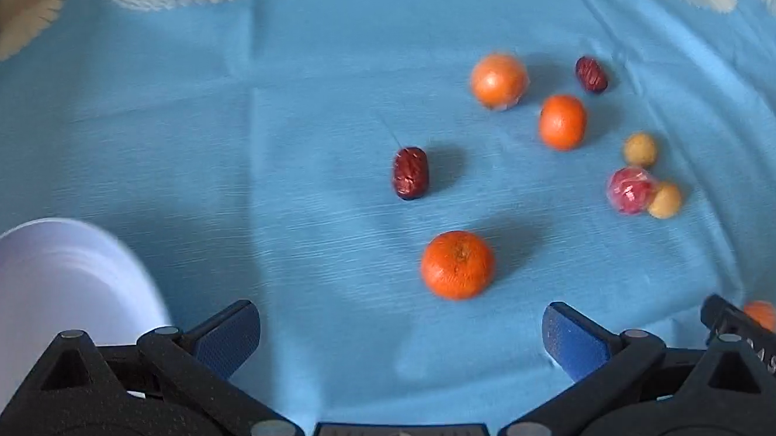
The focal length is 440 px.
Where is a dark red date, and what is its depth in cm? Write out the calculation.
Position in the image: (409, 173)
Endpoints: (410, 147), (410, 199)
Size in pixels = 199 - 147 = 52 px
True size ≈ 3.0 cm
Depth = focal length * true size / size in pixels = 440 * 3.0 / 52 = 25.4 cm
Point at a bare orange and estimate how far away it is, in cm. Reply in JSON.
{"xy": [458, 264], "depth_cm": 20.9}
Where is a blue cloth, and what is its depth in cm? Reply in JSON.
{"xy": [300, 103], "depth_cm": 27.9}
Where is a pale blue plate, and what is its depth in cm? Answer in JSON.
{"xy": [37, 278], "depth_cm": 18.7}
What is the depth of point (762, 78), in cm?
35.4
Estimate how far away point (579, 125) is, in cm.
25.9
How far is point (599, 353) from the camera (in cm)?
9.9
